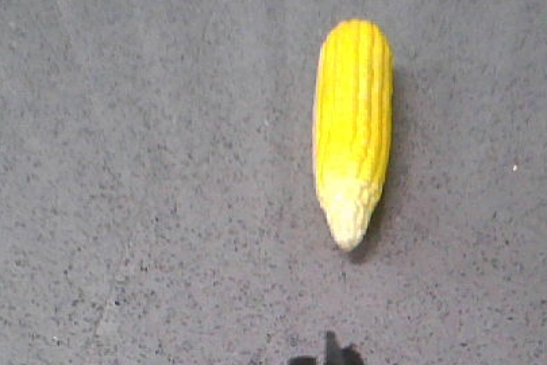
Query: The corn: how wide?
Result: Approx. 4.5 cm
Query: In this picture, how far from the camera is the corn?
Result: Approx. 41.4 cm
